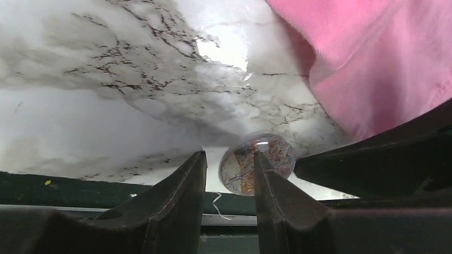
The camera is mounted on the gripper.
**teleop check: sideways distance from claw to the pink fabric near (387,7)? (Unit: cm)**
right 6.1

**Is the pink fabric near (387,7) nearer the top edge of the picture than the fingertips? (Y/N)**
Y.

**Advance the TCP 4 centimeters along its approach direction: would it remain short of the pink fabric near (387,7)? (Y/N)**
N.

